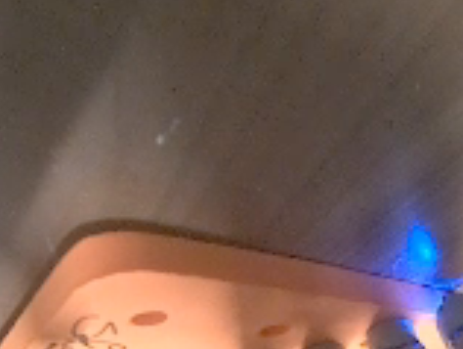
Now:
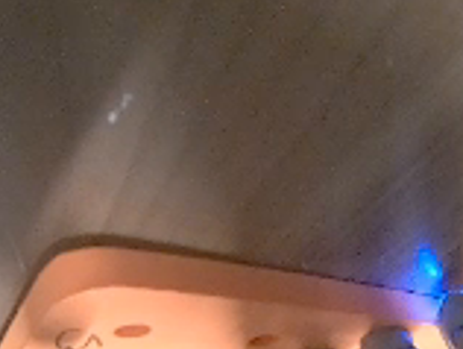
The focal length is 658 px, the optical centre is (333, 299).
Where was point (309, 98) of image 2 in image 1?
[341, 120]
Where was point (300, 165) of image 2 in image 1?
[327, 180]
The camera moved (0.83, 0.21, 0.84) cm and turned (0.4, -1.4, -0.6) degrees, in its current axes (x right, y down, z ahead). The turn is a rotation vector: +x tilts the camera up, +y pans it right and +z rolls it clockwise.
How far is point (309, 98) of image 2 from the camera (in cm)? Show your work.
In image 1: (341, 120)
Lens distortion: small, but non-square pixels can throw off triangulation
Depth by eye ≈ 10.4 cm
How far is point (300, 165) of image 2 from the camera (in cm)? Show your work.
In image 1: (327, 180)
Lens distortion: small, but non-square pixels can throw off triangulation
Depth by eye ≈ 11.9 cm
